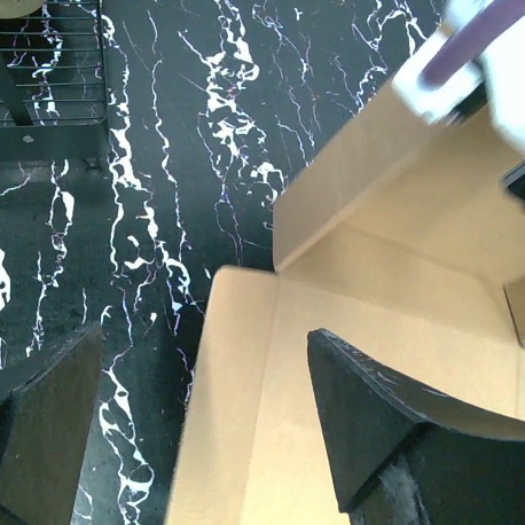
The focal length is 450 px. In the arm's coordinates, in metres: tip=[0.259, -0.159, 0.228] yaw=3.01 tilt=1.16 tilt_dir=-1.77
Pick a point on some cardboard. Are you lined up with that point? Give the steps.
Cardboard: at (407, 255)
Where the gripper would land, going straight down: (166, 380)
Error right in the image ≈ 0.214 m
Error up in the image ≈ 0.117 m
Image right, in the arm's axes = (cos(yaw), sin(yaw)) = (cos(3.01), sin(3.01)) = (-0.991, 0.131)
Image up, in the arm's axes = (-sin(yaw), cos(yaw)) = (-0.131, -0.991)
Move = error right × image right + error up × image up = 0.214 × (-0.991, 0.131) + 0.117 × (-0.131, -0.991) = (-0.227, -0.088) m
Target = tip + move = (0.259, -0.159) + (-0.227, -0.088) = (0.032, -0.247) m
Length of the move = √((-0.227)² + (-0.088)²) = 0.243 m
Lined up (within 0.02 m)? 0.243 ≥ 0.02, so no
